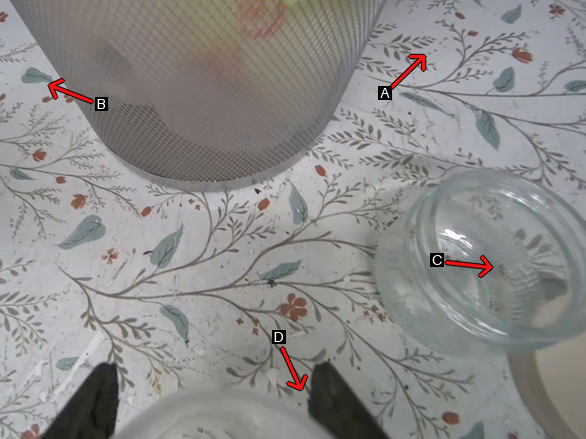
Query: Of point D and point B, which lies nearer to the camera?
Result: Should be point D.
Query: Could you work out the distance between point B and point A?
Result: Roughly 33.3 cm in a straight line.
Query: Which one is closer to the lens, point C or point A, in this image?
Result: Point C is the nearer one.
